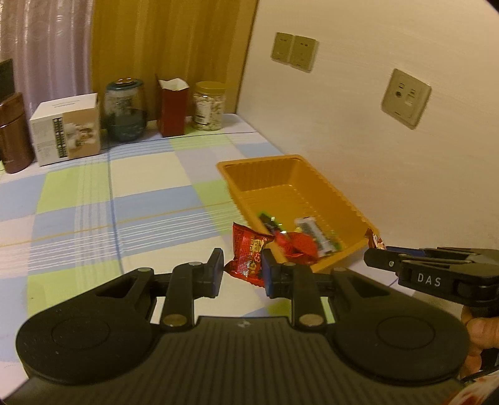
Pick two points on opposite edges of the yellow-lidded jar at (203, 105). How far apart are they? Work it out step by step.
True size: about 9.2 cm
Edge pixels: (193, 105), (224, 106)
Apparent size = sqrt((224 - 193)^2 + (106 - 105)^2) = 31 px
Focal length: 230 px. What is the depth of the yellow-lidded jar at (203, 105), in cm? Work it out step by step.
Distance = focal length * true size / apparent size = 230 * 9.2 / 31 = 68.3 cm
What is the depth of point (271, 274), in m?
0.104
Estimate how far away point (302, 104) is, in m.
0.566
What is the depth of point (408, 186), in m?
0.366
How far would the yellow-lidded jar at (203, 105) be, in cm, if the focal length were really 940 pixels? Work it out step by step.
Distance = focal length * true size / apparent size = 940 * 9.2 / 31 = 279.0 cm
